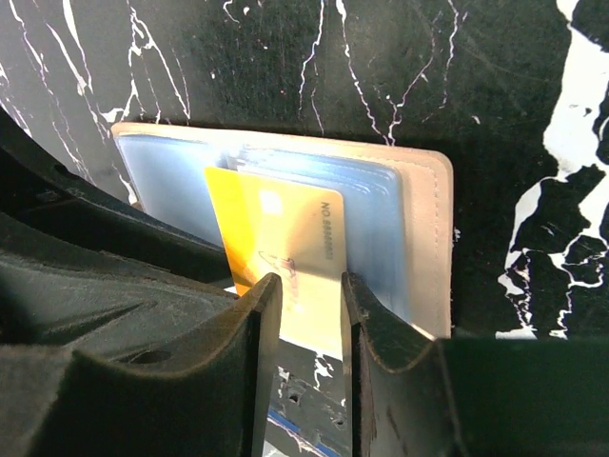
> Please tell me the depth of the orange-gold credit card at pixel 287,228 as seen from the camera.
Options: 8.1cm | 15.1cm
15.1cm
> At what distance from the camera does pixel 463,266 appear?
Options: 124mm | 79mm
124mm
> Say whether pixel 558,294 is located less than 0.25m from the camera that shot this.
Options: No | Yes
Yes
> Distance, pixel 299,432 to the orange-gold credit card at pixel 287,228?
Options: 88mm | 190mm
190mm
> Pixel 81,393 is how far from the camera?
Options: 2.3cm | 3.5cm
3.5cm
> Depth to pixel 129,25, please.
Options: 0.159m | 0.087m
0.159m
